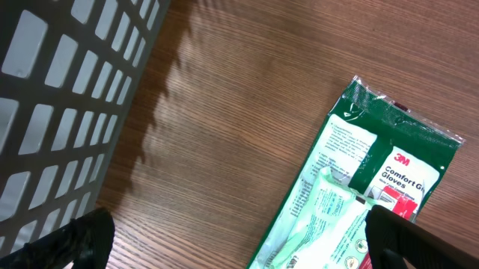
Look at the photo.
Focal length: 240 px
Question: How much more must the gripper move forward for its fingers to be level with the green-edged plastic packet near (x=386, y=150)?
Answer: 14.9 cm.

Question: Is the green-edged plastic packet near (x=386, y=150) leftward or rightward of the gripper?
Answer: Right.

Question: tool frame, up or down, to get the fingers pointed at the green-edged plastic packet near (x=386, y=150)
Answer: Down.

